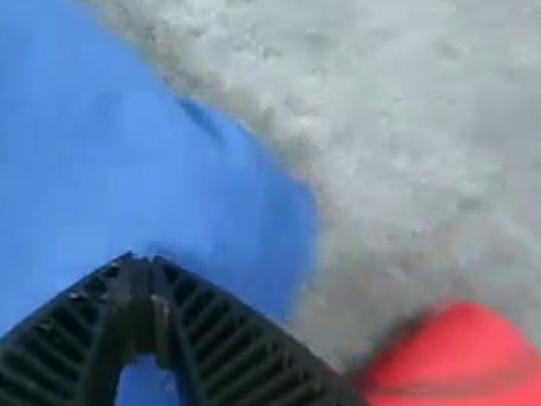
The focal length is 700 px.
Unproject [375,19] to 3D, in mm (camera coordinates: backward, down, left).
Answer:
(-145, -37, -21)

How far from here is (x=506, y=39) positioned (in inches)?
6.03

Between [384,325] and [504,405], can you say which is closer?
[504,405]

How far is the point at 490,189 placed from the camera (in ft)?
0.541

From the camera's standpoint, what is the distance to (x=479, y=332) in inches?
5.80

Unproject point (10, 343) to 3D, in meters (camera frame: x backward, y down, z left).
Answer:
(-0.102, 0.021, 0.038)

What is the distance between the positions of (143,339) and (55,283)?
2.4 centimetres

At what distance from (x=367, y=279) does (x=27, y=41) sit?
91 millimetres

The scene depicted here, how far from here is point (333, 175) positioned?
0.508 feet

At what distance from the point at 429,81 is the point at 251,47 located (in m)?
0.039

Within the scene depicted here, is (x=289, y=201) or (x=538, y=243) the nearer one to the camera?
(x=289, y=201)

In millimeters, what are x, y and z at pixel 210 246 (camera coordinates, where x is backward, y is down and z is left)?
(-139, 9, 12)

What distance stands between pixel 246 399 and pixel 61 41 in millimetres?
71

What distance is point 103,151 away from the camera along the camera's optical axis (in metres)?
0.130

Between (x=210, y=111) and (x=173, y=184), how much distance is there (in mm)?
16

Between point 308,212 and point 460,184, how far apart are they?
0.036 meters

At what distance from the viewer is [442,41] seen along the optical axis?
0.150 m

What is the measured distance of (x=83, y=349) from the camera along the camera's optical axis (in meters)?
0.105

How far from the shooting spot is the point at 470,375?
0.145 metres

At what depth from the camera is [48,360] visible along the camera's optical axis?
0.102 m
